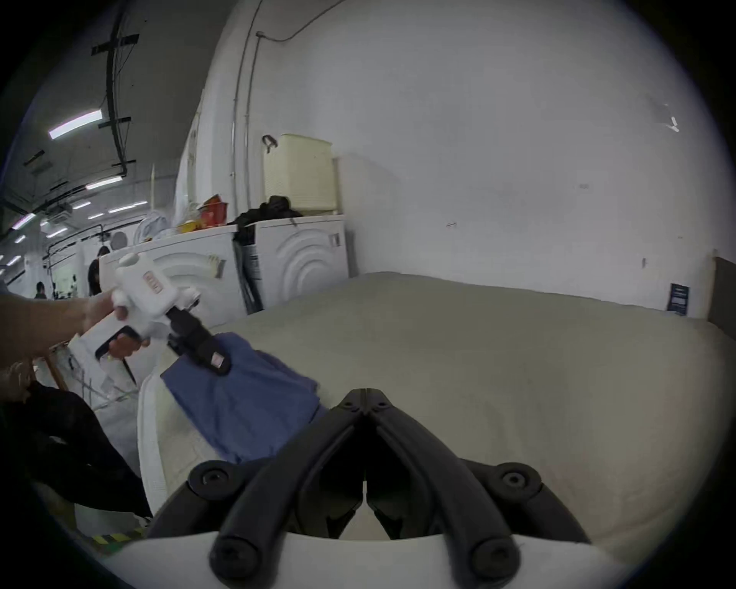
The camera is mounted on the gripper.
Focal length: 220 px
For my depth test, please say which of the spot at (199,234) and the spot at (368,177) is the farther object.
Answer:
spot at (368,177)
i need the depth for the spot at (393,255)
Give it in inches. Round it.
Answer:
48
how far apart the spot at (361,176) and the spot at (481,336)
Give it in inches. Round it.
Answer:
45
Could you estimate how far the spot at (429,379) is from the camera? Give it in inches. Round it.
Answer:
13
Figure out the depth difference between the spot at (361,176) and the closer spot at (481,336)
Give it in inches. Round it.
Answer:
29
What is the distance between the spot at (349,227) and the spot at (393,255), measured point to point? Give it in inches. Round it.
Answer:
14
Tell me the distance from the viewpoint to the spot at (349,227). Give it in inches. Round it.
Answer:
53
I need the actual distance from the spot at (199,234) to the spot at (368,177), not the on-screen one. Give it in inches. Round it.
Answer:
37
